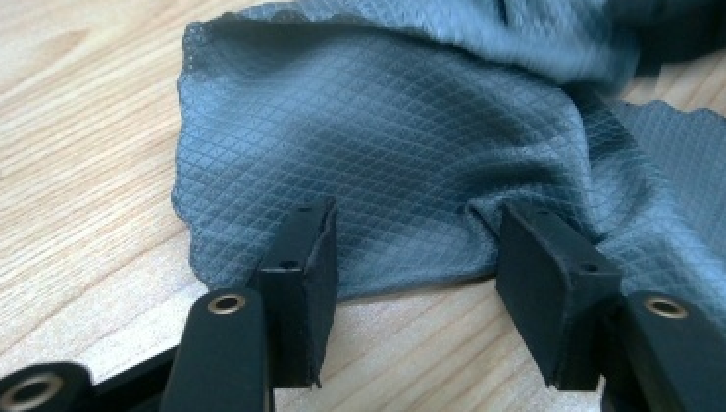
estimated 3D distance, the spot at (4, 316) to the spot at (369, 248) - 0.09 metres.
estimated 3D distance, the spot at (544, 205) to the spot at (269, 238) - 0.06 metres.
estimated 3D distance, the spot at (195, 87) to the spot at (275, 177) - 0.03 metres.
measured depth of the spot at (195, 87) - 0.10 metres.
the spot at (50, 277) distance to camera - 0.11 metres.
